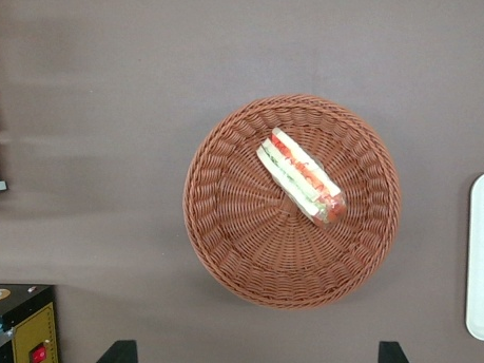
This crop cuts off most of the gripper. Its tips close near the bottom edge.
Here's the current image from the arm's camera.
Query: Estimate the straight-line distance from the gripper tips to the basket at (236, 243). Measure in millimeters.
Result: 444
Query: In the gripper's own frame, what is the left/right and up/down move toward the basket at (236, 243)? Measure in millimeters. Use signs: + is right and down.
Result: (-66, 59)
